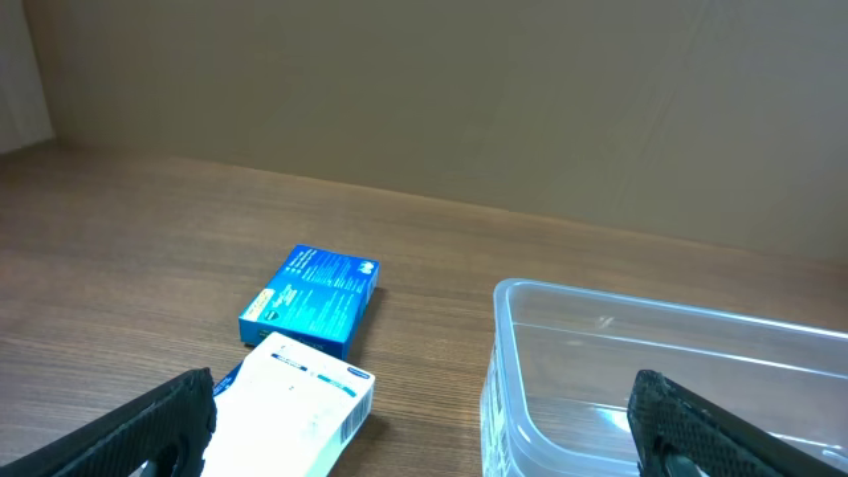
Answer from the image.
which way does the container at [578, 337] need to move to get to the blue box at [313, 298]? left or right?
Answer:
left
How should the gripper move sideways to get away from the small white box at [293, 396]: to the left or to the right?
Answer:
right
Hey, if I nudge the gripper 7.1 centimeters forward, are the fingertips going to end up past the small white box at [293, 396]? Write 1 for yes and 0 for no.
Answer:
0
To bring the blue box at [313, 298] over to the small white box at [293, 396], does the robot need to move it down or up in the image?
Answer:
down
